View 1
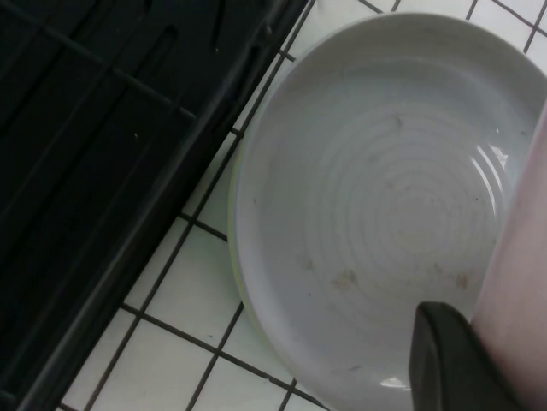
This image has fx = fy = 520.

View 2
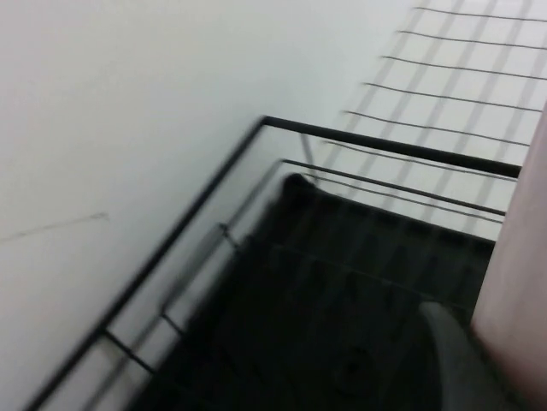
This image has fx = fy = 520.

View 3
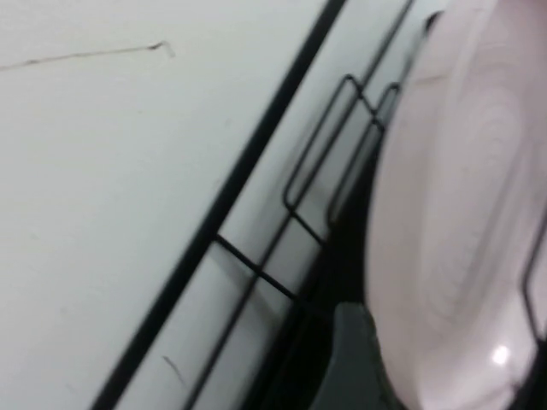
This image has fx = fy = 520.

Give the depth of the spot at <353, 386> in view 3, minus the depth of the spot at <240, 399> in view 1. -18.8 cm
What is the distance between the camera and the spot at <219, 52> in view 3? 24.9 cm
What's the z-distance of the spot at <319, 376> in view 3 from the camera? 31.4 cm
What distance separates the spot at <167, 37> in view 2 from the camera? 31.1 cm
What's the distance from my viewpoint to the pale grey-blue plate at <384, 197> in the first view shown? 27.1 cm
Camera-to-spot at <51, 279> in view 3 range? 20.6 cm
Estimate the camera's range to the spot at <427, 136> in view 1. 28.0 cm
